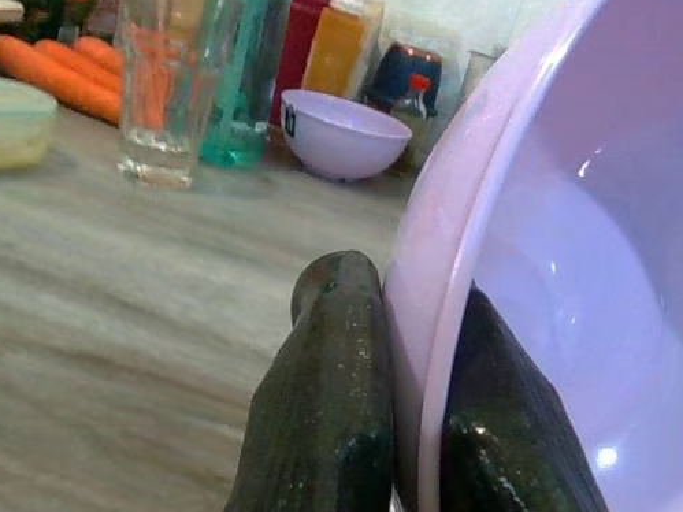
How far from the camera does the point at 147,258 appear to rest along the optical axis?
0.33 metres

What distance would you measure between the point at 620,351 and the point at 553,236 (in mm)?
39

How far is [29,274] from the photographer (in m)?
0.28

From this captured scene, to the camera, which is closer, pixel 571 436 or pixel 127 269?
pixel 571 436

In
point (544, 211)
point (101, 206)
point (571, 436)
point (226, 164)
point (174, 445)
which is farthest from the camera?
point (226, 164)

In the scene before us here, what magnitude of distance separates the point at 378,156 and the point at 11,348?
0.37 meters

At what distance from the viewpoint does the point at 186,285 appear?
0.31 metres

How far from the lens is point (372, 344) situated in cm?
6.6

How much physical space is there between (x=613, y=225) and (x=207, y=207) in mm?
338

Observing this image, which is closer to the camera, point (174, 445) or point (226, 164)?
point (174, 445)

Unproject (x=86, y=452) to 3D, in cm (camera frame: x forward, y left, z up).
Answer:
(19.2, 9.0, -7.0)

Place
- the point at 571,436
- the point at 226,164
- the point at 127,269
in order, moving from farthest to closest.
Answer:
the point at 226,164 > the point at 127,269 > the point at 571,436

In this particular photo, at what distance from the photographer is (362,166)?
0.54 m

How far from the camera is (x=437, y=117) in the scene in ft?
2.13

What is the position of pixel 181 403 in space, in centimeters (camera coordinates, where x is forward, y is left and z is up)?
(22.7, 6.7, -6.1)

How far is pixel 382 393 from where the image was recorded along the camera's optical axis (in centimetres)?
6.1

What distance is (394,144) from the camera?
0.53 metres

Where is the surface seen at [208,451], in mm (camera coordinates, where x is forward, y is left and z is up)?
(209, 51, -75)

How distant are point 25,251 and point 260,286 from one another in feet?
0.43

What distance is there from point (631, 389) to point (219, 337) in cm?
19.2

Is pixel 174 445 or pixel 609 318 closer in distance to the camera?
pixel 609 318

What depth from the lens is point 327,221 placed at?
1.540 feet

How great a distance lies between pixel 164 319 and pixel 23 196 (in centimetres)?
15.7
